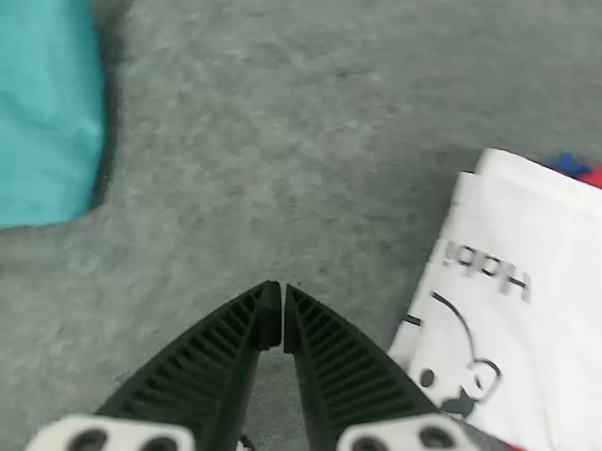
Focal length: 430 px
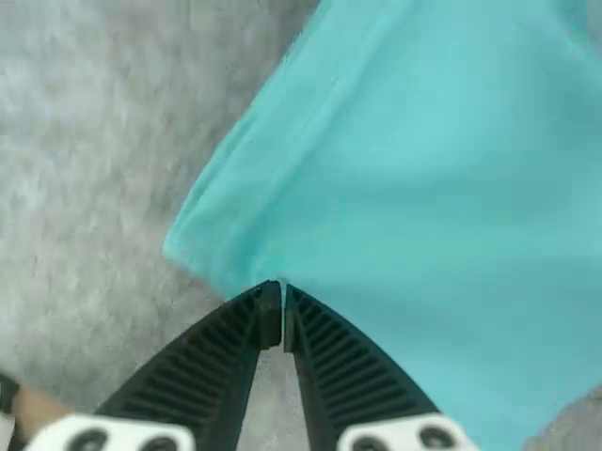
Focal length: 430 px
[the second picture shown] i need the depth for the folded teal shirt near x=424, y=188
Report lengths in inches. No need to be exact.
6 inches
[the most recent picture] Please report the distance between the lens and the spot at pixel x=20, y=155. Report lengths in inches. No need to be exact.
6 inches
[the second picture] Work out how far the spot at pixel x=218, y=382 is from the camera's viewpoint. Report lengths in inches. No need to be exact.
4 inches
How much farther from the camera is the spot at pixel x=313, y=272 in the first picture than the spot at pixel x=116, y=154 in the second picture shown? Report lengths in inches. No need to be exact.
5 inches
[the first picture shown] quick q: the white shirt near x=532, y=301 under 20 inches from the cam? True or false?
True
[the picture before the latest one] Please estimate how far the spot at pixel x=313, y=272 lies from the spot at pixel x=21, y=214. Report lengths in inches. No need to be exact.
7 inches
